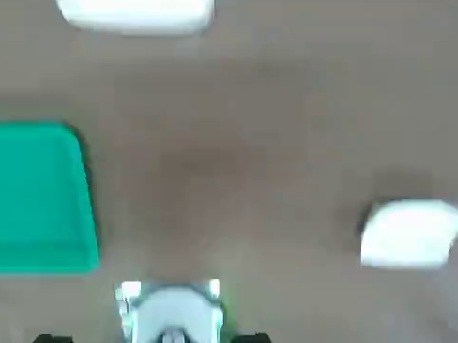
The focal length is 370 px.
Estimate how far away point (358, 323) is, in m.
0.742
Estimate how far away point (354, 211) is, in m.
0.588
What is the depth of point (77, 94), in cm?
48.9
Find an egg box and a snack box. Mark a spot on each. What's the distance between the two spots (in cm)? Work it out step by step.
Egg box: at (134, 9), depth ≈ 41.5 cm
Snack box: at (412, 231), depth ≈ 56.4 cm
Gap in the image plane ≈ 48.6 cm
Depth gap = 56.4 - 41.5 = 14.9 cm
Straight-line distance = √(gap in the image plane² + depth gap²) = √(48.6² + 14.9²) = 50.8 cm
